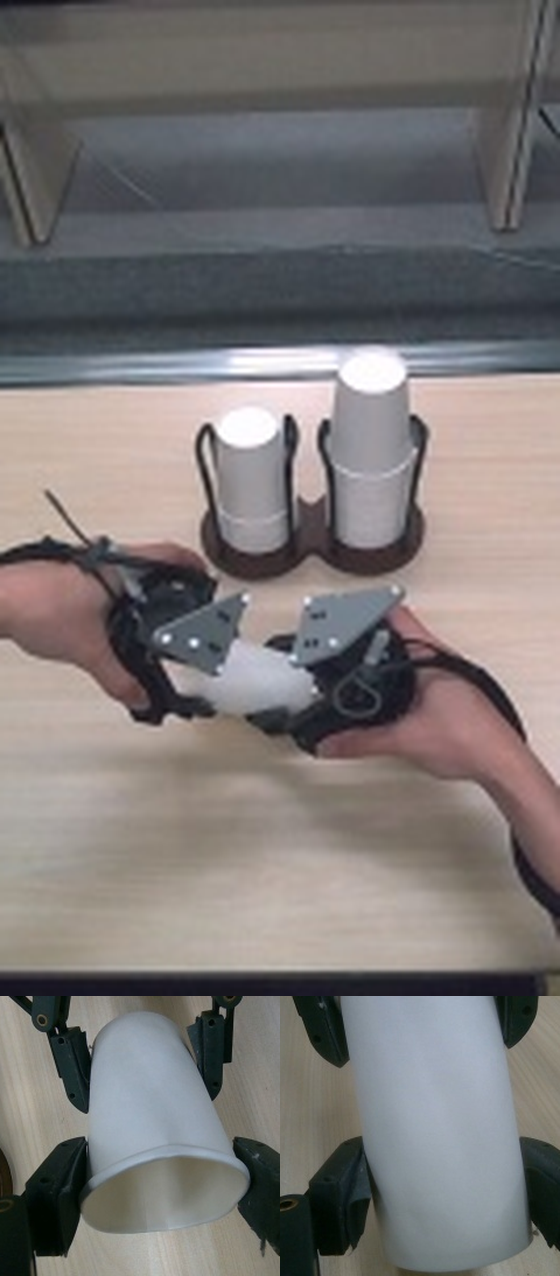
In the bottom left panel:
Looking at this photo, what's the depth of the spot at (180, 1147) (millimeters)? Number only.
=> 63
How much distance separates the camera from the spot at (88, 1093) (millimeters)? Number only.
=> 128
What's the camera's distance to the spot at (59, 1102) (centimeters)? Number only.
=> 19.5
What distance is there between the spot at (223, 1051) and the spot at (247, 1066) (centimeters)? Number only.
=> 6.1
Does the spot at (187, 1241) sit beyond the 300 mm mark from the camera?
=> Nope
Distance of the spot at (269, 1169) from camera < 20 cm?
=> Yep
